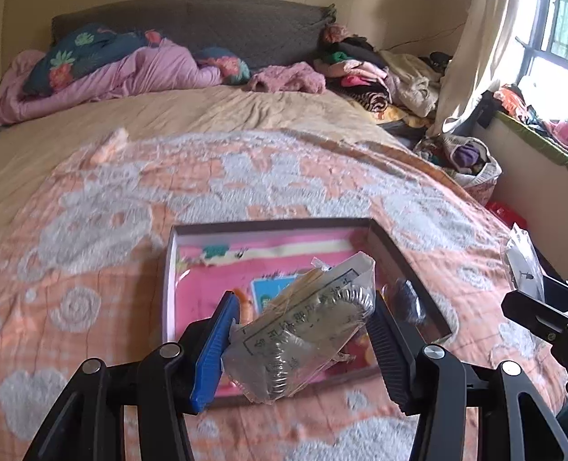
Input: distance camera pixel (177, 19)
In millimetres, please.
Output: 1377
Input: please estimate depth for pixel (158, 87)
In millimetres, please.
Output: 1137
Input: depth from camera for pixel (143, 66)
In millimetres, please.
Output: 1049
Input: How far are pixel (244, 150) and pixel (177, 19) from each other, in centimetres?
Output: 156.5
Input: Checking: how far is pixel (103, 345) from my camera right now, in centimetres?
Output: 23.5
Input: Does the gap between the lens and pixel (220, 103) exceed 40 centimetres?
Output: yes
